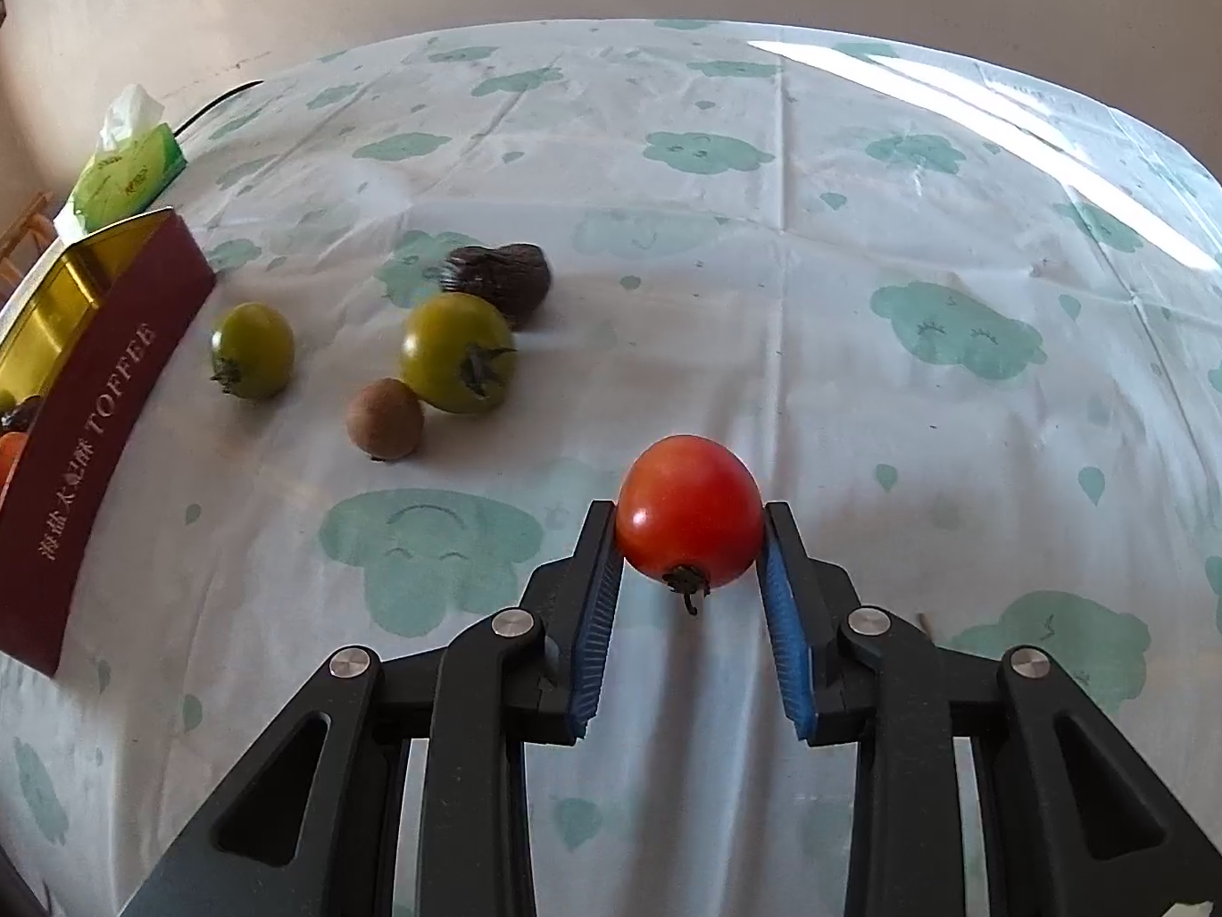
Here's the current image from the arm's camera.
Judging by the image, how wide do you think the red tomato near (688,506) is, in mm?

about 31 mm

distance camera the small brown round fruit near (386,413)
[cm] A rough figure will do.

about 14 cm

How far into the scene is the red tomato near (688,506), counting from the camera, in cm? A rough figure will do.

about 10 cm

